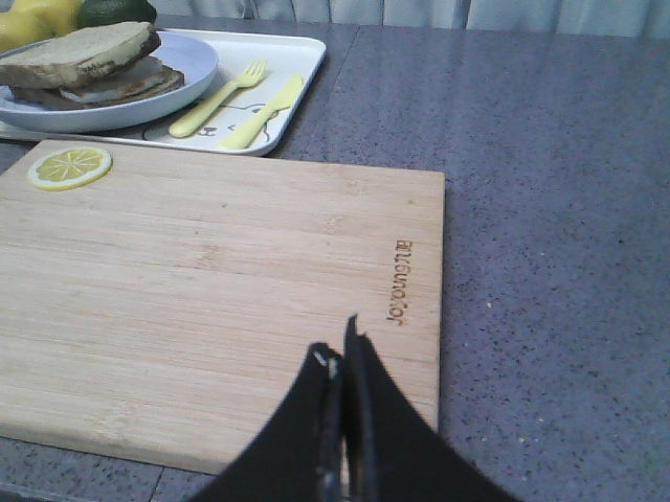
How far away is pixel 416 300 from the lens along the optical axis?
0.949ft

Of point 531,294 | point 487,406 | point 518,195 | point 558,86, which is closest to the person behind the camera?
point 487,406

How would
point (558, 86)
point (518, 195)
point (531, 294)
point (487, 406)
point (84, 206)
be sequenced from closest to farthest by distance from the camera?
point (487, 406), point (531, 294), point (84, 206), point (518, 195), point (558, 86)

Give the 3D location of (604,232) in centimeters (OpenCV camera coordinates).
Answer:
(18.9, -0.4, 36.0)

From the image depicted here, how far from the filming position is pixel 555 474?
0.758 ft

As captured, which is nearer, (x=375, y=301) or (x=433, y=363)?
(x=433, y=363)

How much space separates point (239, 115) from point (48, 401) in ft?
1.04

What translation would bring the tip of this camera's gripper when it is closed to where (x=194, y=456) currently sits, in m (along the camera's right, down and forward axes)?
(-0.063, 0.062, 0.109)

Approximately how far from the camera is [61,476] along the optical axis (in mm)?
234

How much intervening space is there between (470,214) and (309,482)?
33.2cm

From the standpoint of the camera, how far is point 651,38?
0.65 metres

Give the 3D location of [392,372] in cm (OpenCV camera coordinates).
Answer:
(3.0, 6.6, 25.3)

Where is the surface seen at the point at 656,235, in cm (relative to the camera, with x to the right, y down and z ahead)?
(22.3, -0.2, 35.7)

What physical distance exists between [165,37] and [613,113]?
47.8cm

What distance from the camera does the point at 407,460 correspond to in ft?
0.23

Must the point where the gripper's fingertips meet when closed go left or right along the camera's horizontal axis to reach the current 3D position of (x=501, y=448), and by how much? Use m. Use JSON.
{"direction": "right", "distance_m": 0.076}

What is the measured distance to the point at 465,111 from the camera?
50.3 cm

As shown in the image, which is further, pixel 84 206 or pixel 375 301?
pixel 84 206

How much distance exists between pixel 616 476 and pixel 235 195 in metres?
0.28

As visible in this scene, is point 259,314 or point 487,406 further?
point 259,314

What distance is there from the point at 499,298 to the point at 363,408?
0.25 meters

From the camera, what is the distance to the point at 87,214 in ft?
1.16

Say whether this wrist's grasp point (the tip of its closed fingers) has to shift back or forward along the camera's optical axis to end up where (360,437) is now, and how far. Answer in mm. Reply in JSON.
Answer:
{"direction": "back", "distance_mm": 39}

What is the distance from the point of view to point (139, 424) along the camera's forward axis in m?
0.23

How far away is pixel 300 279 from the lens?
0.993 ft

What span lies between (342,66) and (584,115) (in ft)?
0.85

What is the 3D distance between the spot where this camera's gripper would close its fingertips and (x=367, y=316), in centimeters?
16.6
